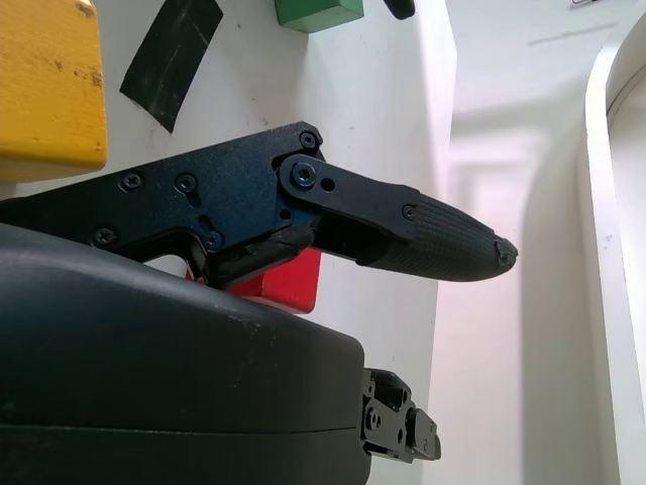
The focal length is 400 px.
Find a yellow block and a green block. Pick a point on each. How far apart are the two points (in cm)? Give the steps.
Yellow block: pixel (52, 106), depth ≈ 9.9 cm
Green block: pixel (306, 15), depth ≈ 25.2 cm
Difference across the image ≈ 12.4 cm
Depth difference = 25.2 − 9.9 = 15.3 cm
Distance = √(difference across the image² + depth difference²) = √(12.4² + 15.3²) = 19.7 cm
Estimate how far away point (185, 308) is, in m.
0.060
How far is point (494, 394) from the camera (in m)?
0.693
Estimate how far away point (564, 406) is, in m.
0.641
